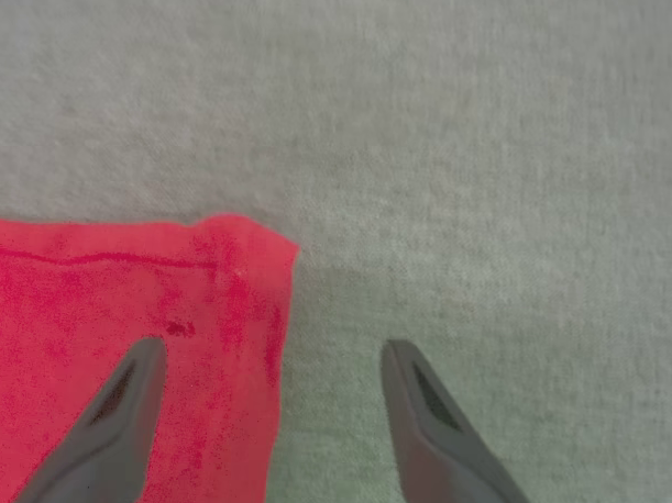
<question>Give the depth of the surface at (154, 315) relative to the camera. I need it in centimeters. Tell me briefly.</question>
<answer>Estimated at 13.5cm.</answer>
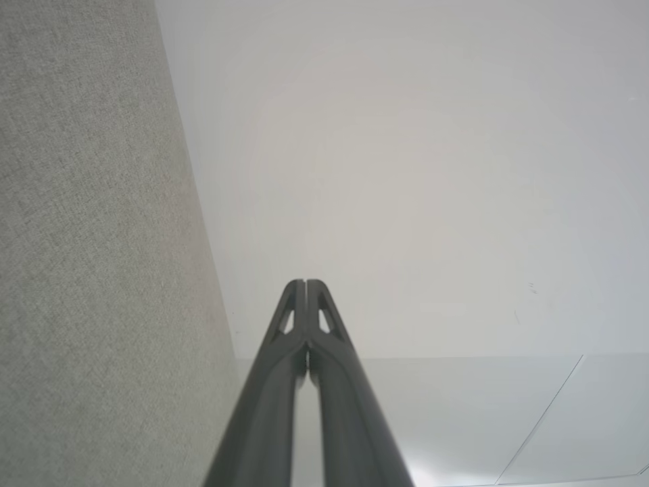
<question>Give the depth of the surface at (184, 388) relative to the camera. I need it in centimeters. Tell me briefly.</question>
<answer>Estimated at 29.8cm.</answer>
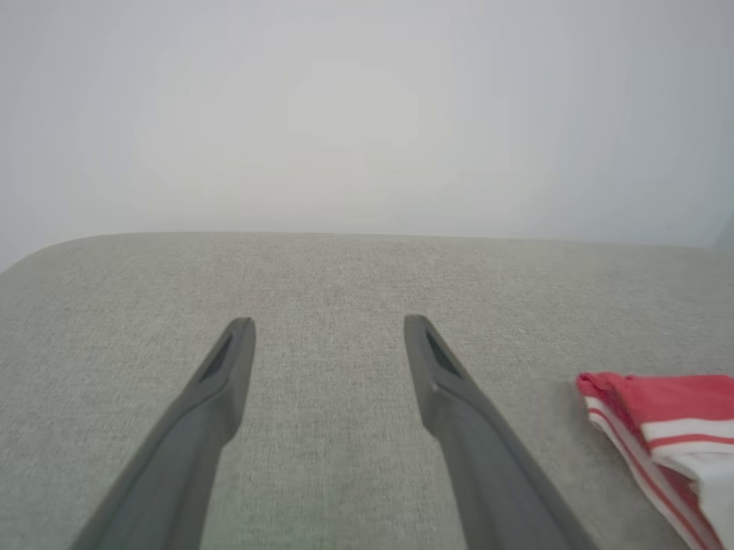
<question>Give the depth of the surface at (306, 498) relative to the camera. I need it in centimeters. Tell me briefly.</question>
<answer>Estimated at 16.7cm.</answer>
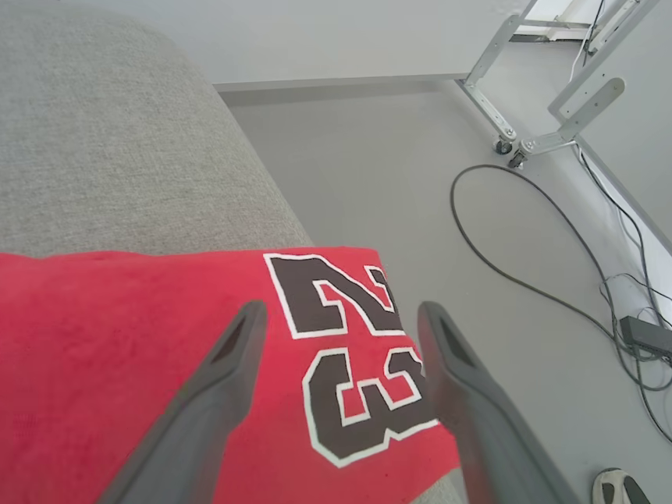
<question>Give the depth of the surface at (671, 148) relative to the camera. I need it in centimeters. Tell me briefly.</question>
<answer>Estimated at 70.5cm.</answer>
